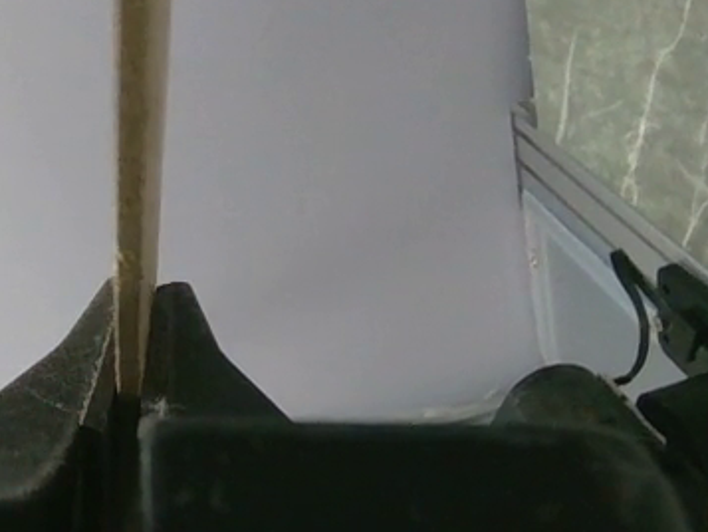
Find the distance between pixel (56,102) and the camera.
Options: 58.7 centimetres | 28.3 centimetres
58.7 centimetres
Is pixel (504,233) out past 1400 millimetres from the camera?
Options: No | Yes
No
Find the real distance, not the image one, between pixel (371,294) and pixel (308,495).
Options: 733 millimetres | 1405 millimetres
733 millimetres
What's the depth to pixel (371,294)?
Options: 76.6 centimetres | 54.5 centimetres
76.6 centimetres
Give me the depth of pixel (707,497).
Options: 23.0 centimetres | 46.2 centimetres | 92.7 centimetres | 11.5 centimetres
46.2 centimetres
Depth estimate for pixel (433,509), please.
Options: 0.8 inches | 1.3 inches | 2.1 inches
1.3 inches
